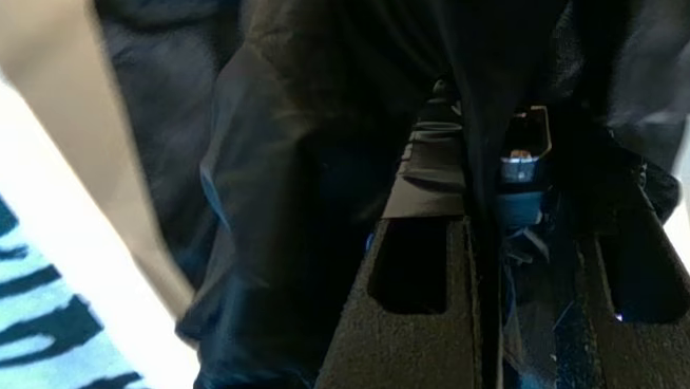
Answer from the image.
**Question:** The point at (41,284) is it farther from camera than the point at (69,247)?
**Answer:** yes

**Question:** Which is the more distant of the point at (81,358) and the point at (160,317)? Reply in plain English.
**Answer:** In this photo, of the point at (81,358) and the point at (160,317), the more distant one is the point at (81,358).

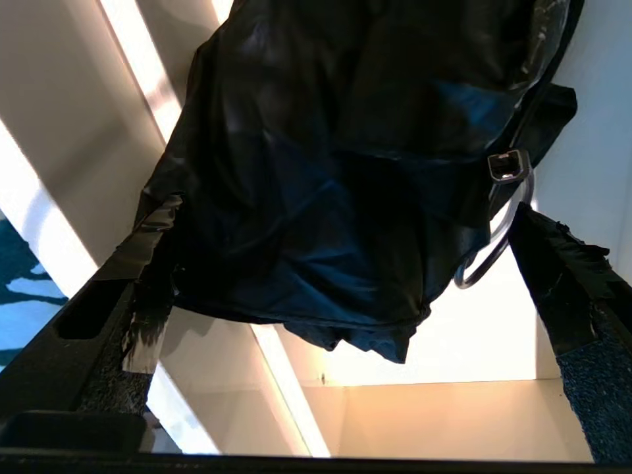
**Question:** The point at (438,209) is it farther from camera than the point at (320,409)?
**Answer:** no

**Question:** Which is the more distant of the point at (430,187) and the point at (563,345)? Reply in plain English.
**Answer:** In this photo, of the point at (430,187) and the point at (563,345), the more distant one is the point at (430,187).

